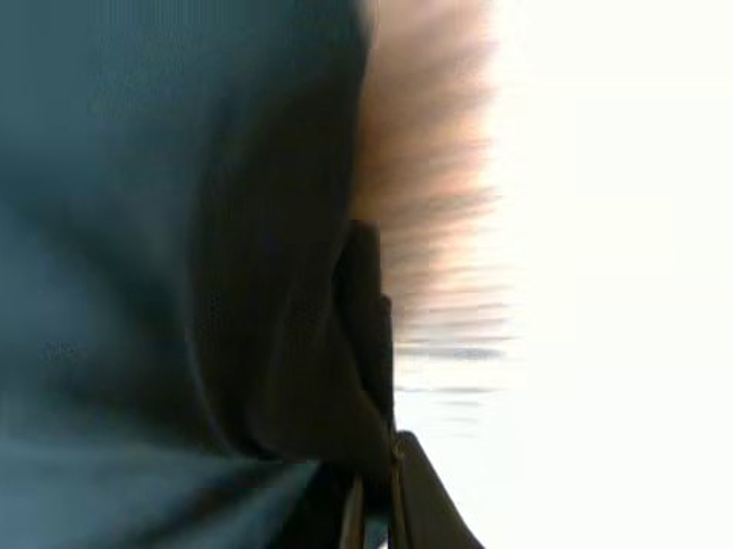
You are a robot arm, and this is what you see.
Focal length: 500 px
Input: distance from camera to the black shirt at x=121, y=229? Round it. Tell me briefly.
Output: Around 6 inches.
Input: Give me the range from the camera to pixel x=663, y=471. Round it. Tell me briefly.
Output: 6 inches, roughly.
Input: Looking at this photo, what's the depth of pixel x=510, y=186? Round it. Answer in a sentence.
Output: Pixel x=510, y=186 sits about 5 inches away.
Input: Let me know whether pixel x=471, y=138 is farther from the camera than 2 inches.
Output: yep
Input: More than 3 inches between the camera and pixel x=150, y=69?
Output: yep
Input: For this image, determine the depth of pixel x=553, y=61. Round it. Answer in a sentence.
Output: It's 4 inches away.
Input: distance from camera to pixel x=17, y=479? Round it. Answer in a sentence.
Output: Its depth is about 7 inches.
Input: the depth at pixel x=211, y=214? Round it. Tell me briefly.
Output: 5 inches from the camera.
